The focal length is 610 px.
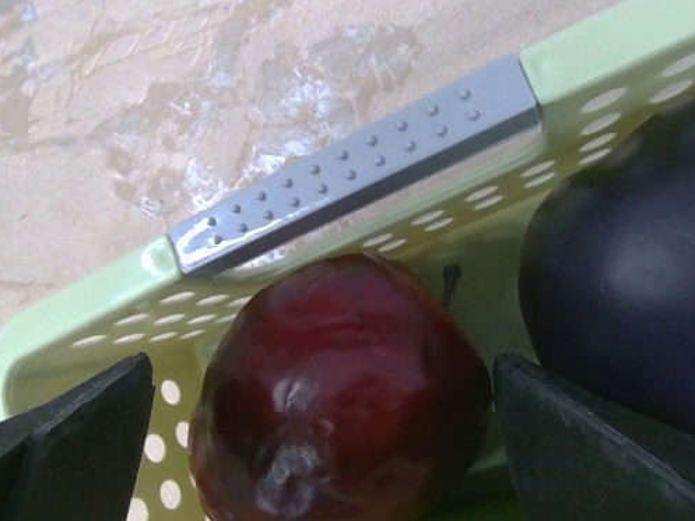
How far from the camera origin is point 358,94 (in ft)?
0.67

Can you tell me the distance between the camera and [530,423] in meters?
0.12

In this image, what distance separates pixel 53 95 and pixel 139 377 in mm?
162

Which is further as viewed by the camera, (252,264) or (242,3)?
(242,3)

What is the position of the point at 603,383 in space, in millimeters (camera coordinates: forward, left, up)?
(122, -51, -25)

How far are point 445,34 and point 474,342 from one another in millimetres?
99

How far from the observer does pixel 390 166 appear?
0.379 ft

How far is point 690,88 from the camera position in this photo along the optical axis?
0.13m

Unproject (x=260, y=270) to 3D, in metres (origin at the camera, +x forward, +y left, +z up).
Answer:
(0.155, 0.022, -0.003)

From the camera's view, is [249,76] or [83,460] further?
[249,76]

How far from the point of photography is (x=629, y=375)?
0.12 meters

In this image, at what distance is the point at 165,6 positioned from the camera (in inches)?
9.00

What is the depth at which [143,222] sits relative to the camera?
0.23 m

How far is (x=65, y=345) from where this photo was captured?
0.15 meters

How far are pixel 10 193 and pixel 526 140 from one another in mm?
215

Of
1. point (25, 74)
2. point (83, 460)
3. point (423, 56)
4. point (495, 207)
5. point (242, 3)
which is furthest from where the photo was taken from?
point (25, 74)

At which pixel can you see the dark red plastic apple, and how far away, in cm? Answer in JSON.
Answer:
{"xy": [330, 351], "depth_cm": 13.1}

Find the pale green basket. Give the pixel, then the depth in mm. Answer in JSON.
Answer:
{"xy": [76, 351], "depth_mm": 156}

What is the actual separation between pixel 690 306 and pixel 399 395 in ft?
0.19
